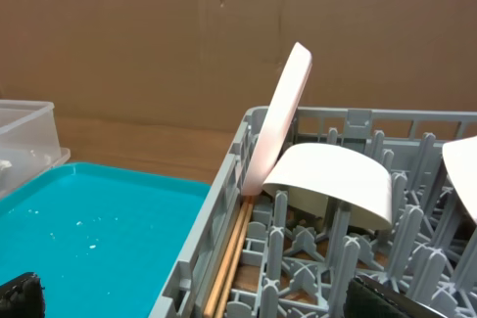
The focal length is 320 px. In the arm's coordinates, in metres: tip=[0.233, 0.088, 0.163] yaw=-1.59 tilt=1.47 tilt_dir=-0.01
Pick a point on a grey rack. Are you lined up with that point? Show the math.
Grey rack: at (460, 289)
Going straight down, the gripper lands: below the image
Offset right in the image ≈ 0.218 m
Offset up in the image ≈ 0.119 m
Image right, in the arm's axes = (cos(yaw), sin(yaw)) = (cos(-1.59), sin(-1.59)) = (-0.019, -1.000)
Image up, in the arm's axes = (-sin(yaw), cos(yaw)) = (1.000, -0.019)
Move = offset right · image right + offset up · image up = 0.218 · (-0.019, -1.000) + 0.119 · (1.000, -0.019) = (0.115, -0.220) m
Target = tip + move = (0.233, 0.088) + (0.115, -0.220) = (0.348, -0.132) m
Length of the move = √(0.115² + (-0.220)²) = 0.248 m
Lined up (within 0.02 m)? 0.248 ≥ 0.02, so no
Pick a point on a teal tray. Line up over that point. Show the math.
Teal tray: at (90, 228)
Going straight down, the gripper lands: below the image
Offset right in the image ≈ -0.142 m
Offset up in the image ≈ 0.245 m
Image right, in the arm's axes = (cos(yaw), sin(yaw)) = (cos(-1.59), sin(-1.59)) = (-0.019, -1.000)
Image up, in the arm's axes = (-sin(yaw), cos(yaw)) = (1.000, -0.019)
Move = offset right · image right + offset up · image up = -0.142 · (-0.019, -1.000) + 0.245 · (1.000, -0.019) = (0.248, 0.137) m
Target = tip + move = (0.233, 0.088) + (0.248, 0.137) = (0.481, 0.225) m
Length of the move = √(0.248² + 0.137²) = 0.283 m
Lined up to begin with (within 0.02 m)? 0.283 ≥ 0.02, so no
